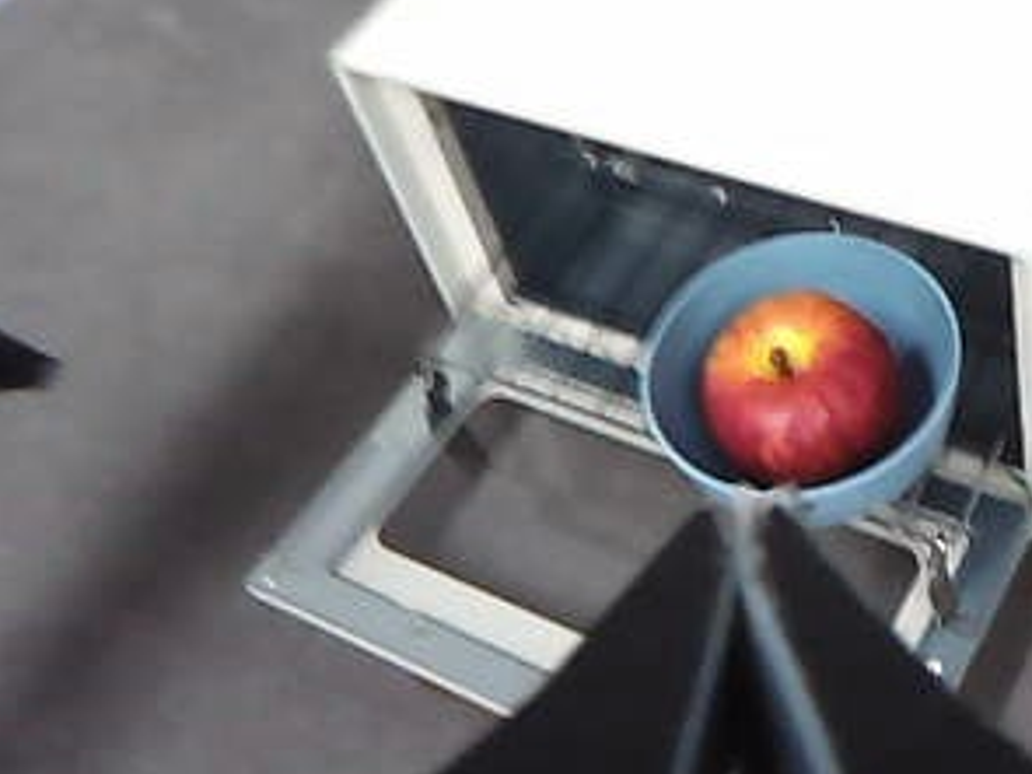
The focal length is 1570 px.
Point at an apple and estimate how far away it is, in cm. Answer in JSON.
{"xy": [802, 379], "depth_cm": 55.7}
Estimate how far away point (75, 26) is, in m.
1.001
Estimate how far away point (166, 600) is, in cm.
70.6
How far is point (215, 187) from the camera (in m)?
0.881
